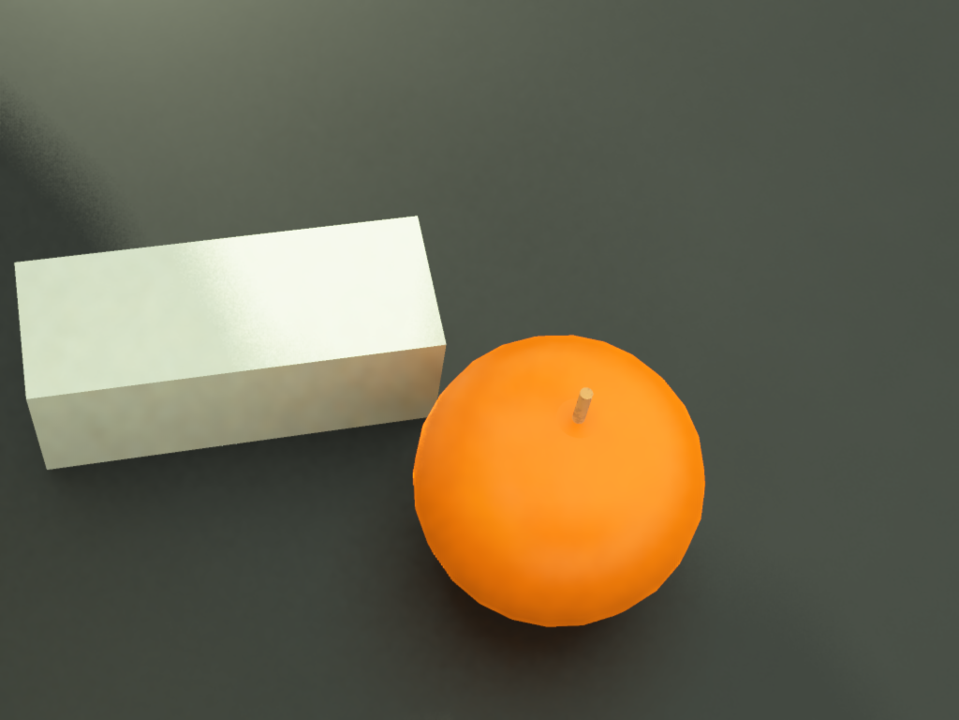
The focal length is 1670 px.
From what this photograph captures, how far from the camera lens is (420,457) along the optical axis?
1.108 feet

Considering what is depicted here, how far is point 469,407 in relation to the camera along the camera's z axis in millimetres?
329

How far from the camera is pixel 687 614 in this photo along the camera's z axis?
36.4 cm

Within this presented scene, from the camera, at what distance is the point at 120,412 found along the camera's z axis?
350mm

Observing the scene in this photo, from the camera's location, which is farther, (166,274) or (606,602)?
(166,274)

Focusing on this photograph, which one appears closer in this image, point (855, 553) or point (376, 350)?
point (376, 350)

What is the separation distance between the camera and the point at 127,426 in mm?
356

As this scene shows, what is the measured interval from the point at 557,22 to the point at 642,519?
0.171m

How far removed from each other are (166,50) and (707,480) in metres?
0.175

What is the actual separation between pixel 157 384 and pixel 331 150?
9.7 centimetres

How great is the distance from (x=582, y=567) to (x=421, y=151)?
13.8 centimetres

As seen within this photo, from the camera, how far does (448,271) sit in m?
0.401

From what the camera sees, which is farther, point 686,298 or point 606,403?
point 686,298

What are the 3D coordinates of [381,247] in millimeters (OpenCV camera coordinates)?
(-21, -24, 363)

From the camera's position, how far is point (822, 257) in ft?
1.358

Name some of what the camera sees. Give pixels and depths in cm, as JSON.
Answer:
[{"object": "block", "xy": [228, 340], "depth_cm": 34.8}]

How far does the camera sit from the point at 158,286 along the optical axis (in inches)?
13.90

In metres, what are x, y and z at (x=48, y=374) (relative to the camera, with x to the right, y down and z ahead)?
(-0.088, 0.003, 0.340)
